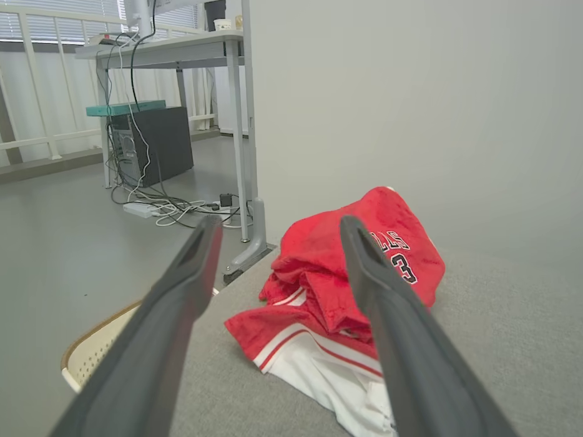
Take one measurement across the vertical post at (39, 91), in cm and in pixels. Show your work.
Actual size ≈ 104.2 cm
Edge pixels: (20, 12), (56, 159)
Size in pixels = √((56 − 20)² + (159 − 12)²) = 151 px
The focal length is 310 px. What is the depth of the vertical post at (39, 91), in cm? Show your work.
Depth = focal length × actual size ÷ size in pixels = 310 × 104.2 ÷ 151 = 213.9 cm
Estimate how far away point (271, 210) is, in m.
1.037
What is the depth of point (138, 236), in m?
1.350
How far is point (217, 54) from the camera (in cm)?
112.8
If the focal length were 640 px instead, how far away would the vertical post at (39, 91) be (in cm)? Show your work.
Depth = focal length × actual size ÷ size in pixels = 640 × 104.2 ÷ 151 = 441.6 cm
